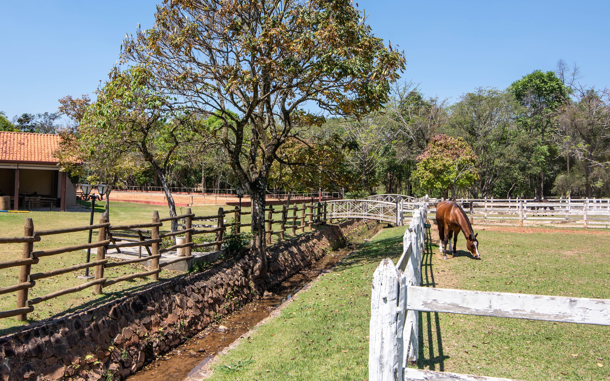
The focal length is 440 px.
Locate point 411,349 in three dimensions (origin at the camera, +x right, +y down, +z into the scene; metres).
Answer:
(1.17, 1.77, 5.00)

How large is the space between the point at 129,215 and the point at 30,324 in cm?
1942

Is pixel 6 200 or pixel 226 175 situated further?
pixel 226 175

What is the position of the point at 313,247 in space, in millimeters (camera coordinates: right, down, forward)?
(302, 2308, 17836)

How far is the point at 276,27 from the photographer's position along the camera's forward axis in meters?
11.0

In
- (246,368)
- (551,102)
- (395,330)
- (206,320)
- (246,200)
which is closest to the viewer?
(395,330)

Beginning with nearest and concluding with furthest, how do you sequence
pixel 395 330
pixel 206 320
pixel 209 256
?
pixel 395 330, pixel 206 320, pixel 209 256

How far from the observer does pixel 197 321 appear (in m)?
9.16

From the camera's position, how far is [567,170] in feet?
157

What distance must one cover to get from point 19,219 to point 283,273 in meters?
12.0

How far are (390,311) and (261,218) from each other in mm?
9604

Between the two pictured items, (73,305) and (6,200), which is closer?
(73,305)

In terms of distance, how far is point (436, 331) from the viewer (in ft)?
20.8

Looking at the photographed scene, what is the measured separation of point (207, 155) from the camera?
15182mm

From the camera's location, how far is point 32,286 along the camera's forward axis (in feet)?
21.1

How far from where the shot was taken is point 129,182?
55338 mm

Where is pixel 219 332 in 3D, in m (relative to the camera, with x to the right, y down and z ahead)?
(-1.82, 3.02, 9.15)

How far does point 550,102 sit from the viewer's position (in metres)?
58.2

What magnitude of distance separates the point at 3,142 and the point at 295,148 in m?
19.8

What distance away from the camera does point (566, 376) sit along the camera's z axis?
4.91 meters

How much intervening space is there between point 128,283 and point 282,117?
682cm

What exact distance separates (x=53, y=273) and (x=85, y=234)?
9.22 m

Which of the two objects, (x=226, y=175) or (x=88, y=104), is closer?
(x=88, y=104)
